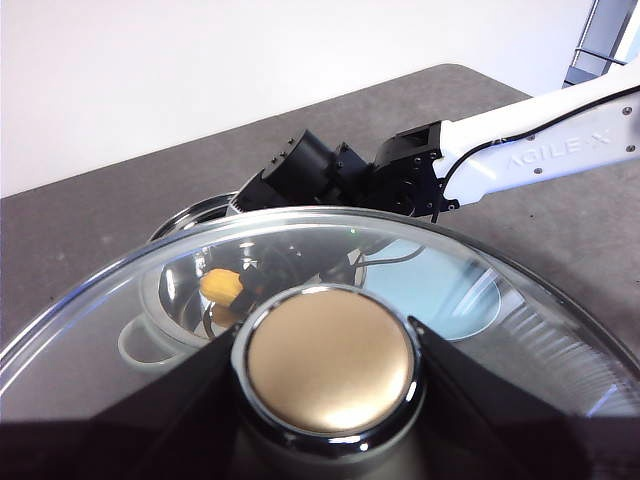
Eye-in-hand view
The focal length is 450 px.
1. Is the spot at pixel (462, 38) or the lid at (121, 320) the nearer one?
The lid at (121, 320).
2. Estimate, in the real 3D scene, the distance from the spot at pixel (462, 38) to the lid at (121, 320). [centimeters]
124.6 centimeters.
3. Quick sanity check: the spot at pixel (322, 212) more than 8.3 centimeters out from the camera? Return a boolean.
True
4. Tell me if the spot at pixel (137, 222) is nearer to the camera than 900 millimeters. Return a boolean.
True
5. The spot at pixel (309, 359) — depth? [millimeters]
98 millimeters.
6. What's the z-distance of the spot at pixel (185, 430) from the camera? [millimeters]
83 millimeters.
